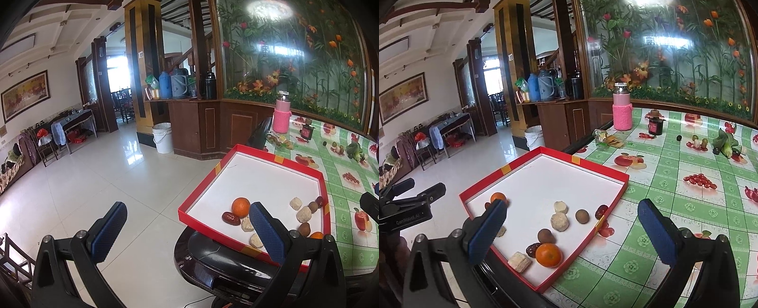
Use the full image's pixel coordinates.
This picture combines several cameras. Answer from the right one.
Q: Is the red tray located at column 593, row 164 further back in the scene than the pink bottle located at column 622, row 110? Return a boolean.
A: False
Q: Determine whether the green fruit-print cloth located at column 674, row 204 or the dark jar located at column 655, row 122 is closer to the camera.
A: The green fruit-print cloth
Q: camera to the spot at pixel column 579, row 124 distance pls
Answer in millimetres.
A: About 1657 millimetres
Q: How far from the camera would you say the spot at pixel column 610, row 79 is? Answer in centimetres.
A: About 137 centimetres
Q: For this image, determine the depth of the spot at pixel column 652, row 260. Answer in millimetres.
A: About 155 millimetres
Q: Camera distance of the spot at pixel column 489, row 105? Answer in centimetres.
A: About 332 centimetres
